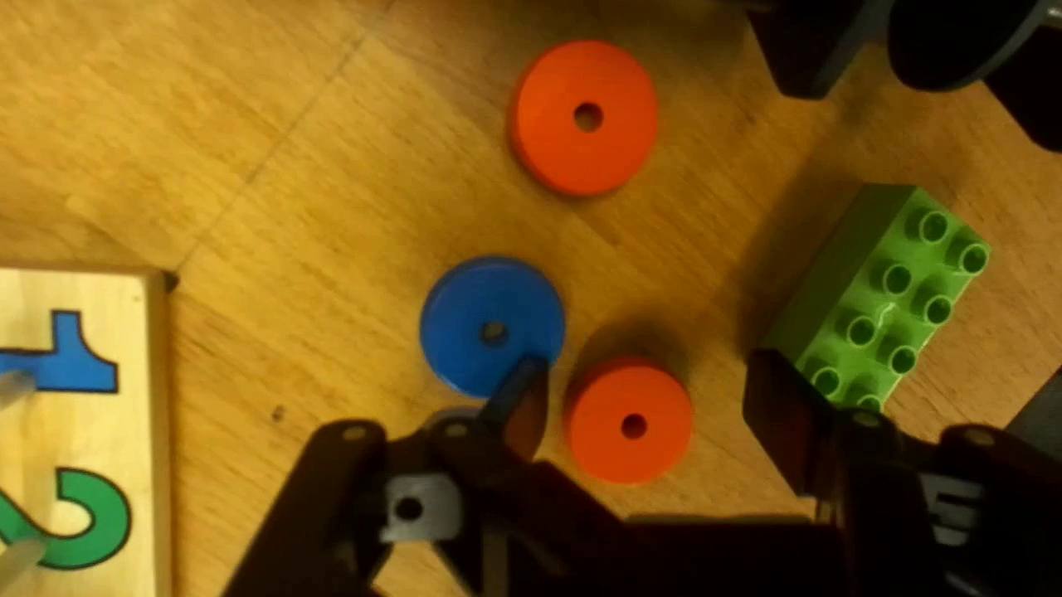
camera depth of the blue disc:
15 cm
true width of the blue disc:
4 cm
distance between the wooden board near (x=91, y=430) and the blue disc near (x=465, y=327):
9 cm
